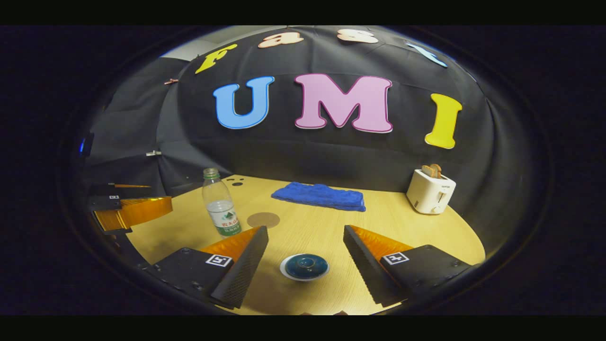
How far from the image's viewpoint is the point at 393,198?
0.563 m

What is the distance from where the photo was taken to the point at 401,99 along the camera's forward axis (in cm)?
44.3

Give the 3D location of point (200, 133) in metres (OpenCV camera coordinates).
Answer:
(-0.687, -0.309, 0.800)

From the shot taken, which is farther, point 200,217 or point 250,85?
point 250,85

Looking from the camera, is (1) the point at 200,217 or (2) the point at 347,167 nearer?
(1) the point at 200,217

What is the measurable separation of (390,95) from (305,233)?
64.1 centimetres

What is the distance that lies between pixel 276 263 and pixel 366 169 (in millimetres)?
540

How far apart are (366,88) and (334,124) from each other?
0.224 meters

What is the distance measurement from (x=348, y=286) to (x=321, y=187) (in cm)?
47.9

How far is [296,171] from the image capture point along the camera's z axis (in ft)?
2.410

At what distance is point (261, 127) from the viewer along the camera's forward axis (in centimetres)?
68.1

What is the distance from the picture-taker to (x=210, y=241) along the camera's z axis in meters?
0.317

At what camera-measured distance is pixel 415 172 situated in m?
0.529

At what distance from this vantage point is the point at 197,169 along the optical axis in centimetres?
85.4

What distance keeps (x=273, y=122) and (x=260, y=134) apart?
0.322 ft

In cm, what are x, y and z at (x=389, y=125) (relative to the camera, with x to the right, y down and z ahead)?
(34.4, -22.3, 50.7)

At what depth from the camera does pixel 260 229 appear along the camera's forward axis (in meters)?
0.137

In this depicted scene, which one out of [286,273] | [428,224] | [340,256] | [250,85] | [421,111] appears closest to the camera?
[286,273]

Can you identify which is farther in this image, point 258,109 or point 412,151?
point 258,109

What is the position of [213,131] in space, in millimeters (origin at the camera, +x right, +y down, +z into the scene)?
(-546, -292, 766)

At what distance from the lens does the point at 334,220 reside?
0.442 m

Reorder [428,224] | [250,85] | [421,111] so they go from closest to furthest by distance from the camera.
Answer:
[428,224] < [421,111] < [250,85]

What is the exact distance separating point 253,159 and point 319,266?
2.230 feet
